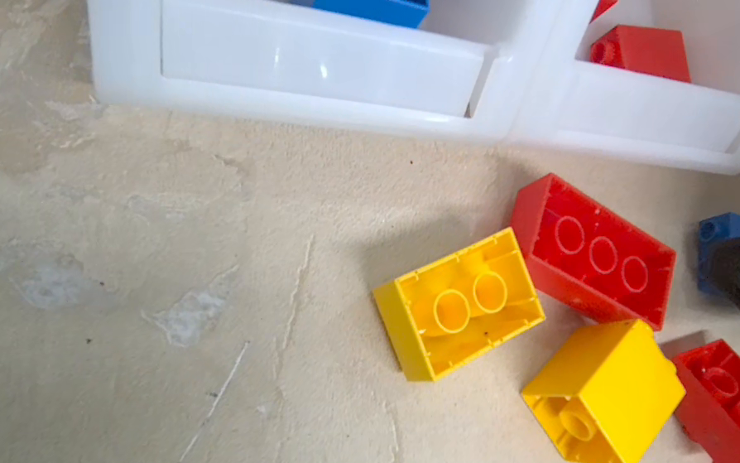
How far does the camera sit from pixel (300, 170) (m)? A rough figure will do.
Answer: about 0.19 metres
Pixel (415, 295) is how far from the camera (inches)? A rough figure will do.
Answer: about 7 inches
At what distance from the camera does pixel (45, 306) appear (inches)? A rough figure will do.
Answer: about 6 inches
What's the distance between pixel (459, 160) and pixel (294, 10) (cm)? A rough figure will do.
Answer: about 9 centimetres
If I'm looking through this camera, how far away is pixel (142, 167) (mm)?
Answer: about 173 millimetres
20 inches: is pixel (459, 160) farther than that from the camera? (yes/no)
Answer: no
